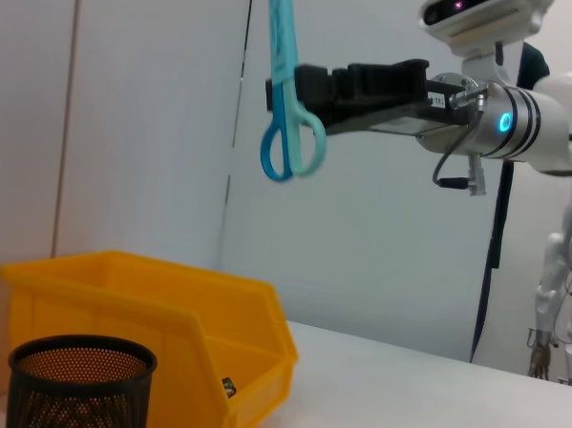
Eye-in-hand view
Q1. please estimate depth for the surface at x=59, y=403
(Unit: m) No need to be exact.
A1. Its depth is about 0.30 m.

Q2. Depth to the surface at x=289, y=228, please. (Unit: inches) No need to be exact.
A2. That's 36 in.

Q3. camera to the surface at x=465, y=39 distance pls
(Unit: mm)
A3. It's 419 mm away.

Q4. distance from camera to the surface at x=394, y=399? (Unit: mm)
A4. It's about 619 mm away.

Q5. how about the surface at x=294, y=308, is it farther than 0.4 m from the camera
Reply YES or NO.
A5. YES

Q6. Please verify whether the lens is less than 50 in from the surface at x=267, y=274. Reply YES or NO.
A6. YES

